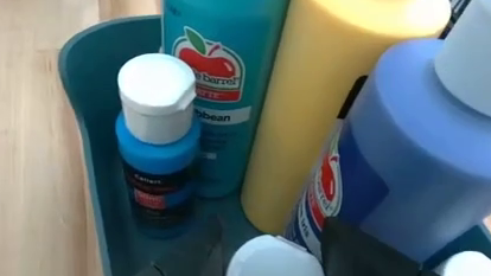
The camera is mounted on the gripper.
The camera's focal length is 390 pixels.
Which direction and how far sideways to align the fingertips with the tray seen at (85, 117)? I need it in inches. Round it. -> It comes to 3 inches left.
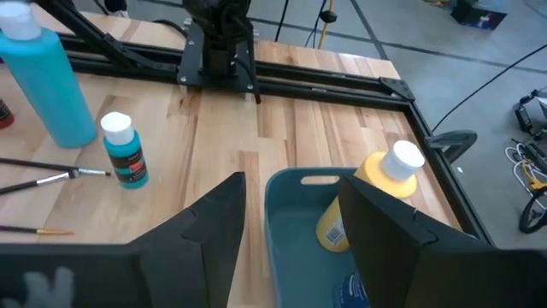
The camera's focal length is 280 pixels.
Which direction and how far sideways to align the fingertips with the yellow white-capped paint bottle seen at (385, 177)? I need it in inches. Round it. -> It comes to 3 inches right.
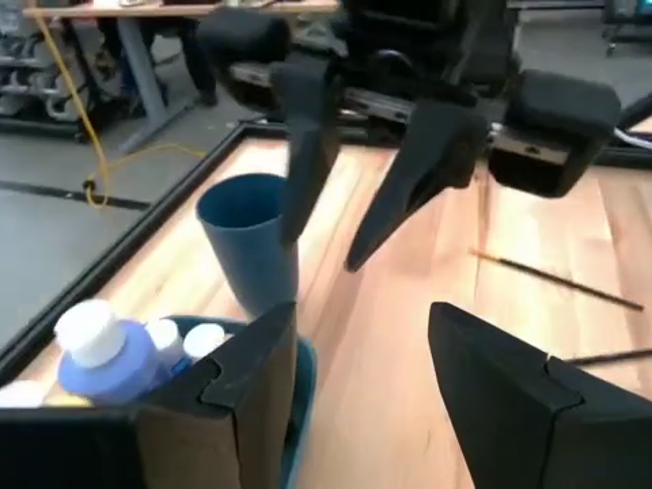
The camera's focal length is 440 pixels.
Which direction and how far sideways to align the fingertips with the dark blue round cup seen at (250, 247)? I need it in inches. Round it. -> It comes to 3 inches left.
